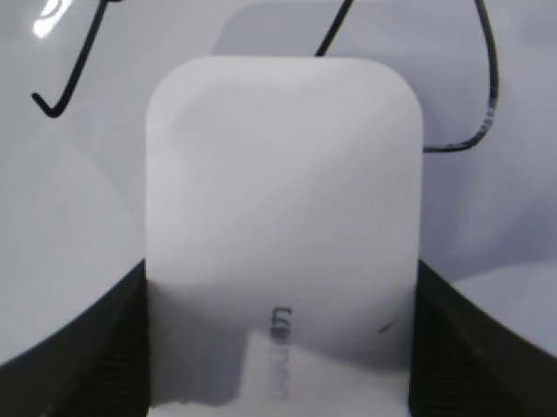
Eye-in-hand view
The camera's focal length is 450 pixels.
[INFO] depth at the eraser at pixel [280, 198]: 101 millimeters
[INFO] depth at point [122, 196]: 154 millimeters
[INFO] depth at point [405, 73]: 137 millimeters
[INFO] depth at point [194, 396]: 106 millimeters
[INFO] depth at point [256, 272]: 103 millimeters
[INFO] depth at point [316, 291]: 103 millimeters
